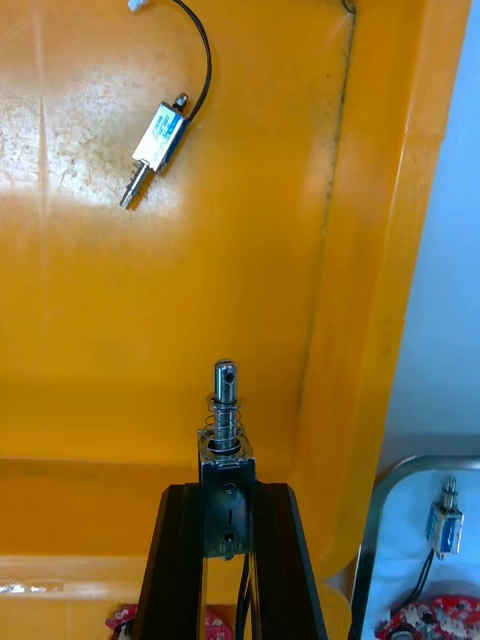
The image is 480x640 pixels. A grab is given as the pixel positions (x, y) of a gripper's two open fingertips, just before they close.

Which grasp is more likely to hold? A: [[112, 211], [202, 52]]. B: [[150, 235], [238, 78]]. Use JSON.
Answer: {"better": "A", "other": "misses"}

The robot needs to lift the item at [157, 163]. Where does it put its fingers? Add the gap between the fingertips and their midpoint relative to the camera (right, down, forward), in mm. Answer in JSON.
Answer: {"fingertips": [[132, 117], [197, 160]], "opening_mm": 38, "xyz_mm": [-33, -87, 199]}

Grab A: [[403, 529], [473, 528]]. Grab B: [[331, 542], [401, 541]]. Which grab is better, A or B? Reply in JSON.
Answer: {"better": "A", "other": "misses"}

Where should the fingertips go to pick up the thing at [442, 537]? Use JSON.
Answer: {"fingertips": [[413, 520], [467, 518]]}

